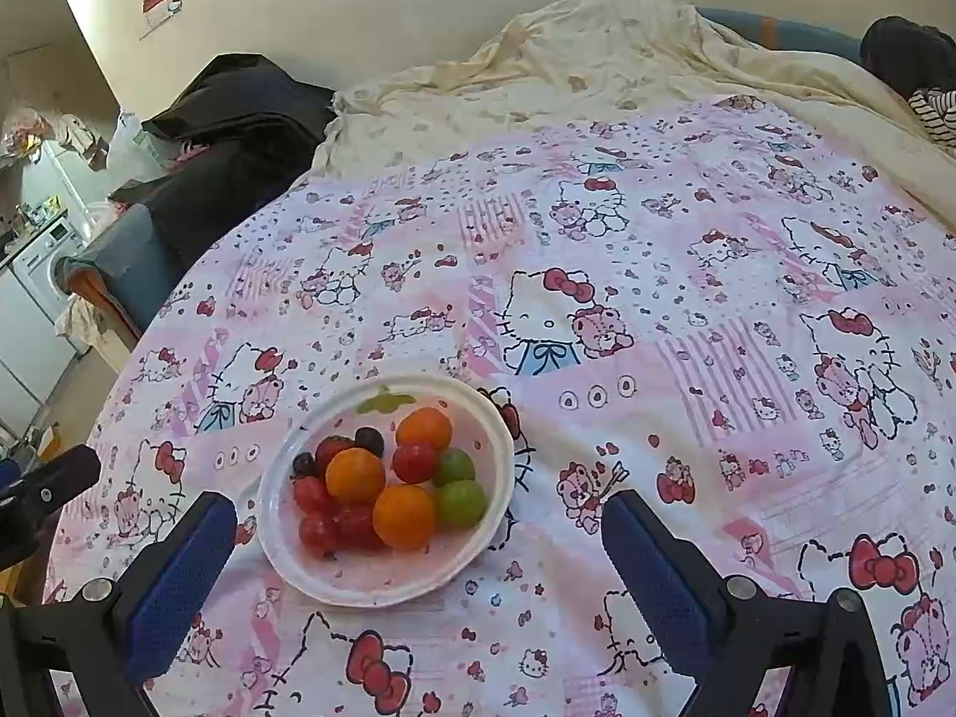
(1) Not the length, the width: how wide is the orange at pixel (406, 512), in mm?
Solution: Maybe 41 millimeters.
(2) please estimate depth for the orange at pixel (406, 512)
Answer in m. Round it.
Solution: I'd estimate 0.27 meters.
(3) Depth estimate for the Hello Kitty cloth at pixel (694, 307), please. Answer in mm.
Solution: Roughly 315 millimeters from the viewpoint.
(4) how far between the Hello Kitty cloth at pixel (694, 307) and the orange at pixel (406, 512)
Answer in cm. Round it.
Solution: I'd say 28 centimeters.
